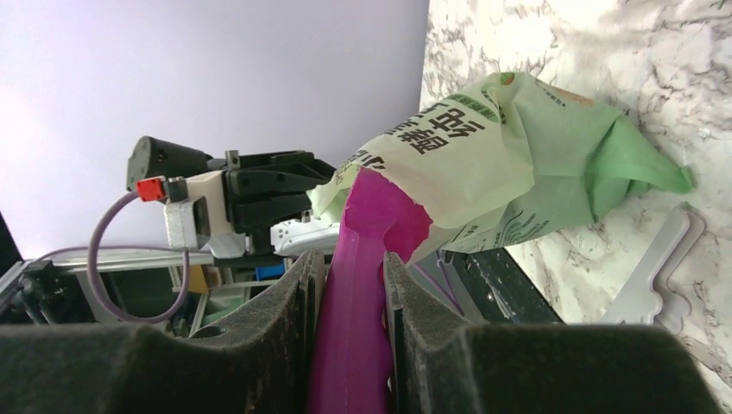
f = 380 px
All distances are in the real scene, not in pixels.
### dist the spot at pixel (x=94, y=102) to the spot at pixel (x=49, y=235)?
35.9 cm

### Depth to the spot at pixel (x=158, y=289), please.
Roughly 299.8 cm.

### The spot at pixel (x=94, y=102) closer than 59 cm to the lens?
no

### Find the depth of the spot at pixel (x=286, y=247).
Somewhere near 68.0 cm.

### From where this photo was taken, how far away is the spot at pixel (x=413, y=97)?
83.6 cm from the camera.

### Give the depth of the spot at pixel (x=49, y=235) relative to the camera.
86.3 cm, roughly.

